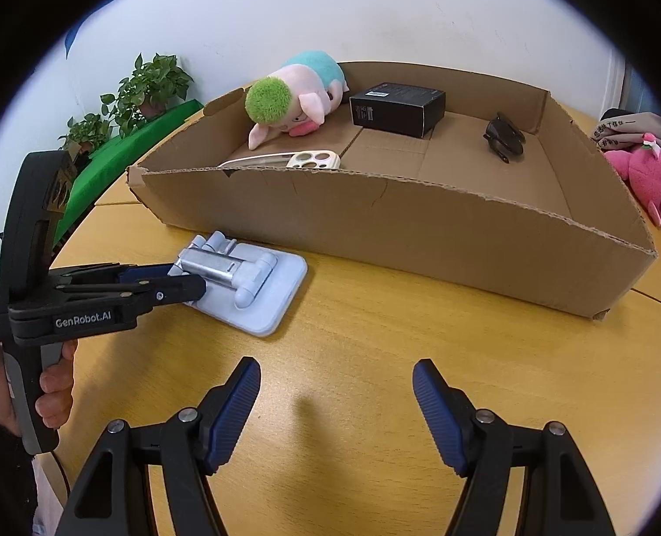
Q: Find how much deeper point 364,306 is than point 489,373 in this image. I need it in centimetres. Digits only.
A: 4.2
Q: Is point 236,249 or point 430,424 the nearer one?
A: point 430,424
Q: Which is farther from the spot the photo was taken from, point 481,92 or point 540,336?
A: point 481,92
Q: does point 252,415 sit further than 10 cm away from the lens
A: Yes.
Q: Measure the straight-line distance from point 481,92 to point 252,415. I need it in centimetres. Digits only.
A: 47.1
